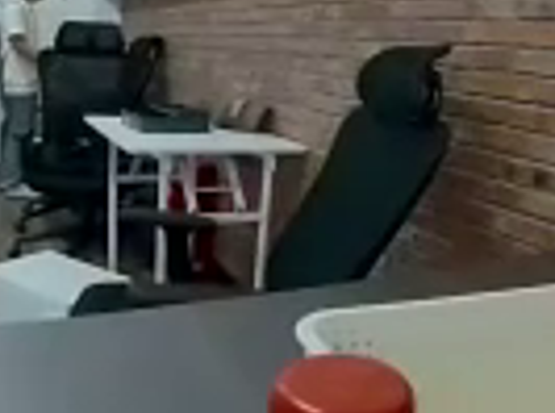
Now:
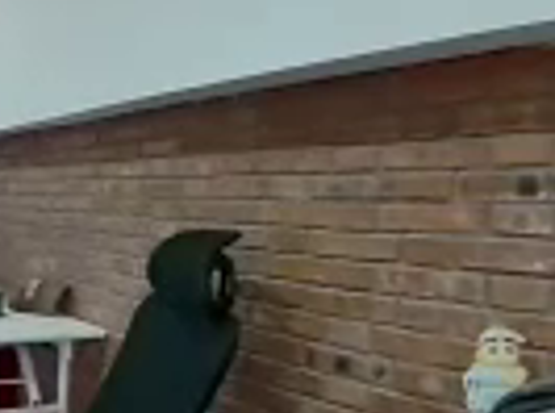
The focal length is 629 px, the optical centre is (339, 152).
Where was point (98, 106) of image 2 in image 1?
out of view
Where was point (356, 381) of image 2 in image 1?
[553, 195]
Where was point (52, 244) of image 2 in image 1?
[254, 68]
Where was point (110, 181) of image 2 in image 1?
[314, 6]
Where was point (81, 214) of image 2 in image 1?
[283, 39]
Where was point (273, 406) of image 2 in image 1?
[469, 217]
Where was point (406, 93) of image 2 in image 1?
out of view
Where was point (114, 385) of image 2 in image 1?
[318, 194]
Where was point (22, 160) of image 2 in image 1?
out of view
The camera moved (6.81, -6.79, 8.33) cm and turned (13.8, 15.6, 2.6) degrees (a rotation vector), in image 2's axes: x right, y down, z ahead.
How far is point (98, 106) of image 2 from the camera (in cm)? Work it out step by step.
Match in image 1: out of view, so can't triangulate
Depth ≈ 180.5 cm
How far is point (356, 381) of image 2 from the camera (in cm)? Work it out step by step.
Match in image 1: (553, 195)
Lens distortion: too large to triangulate
Depth ≈ 120.4 cm
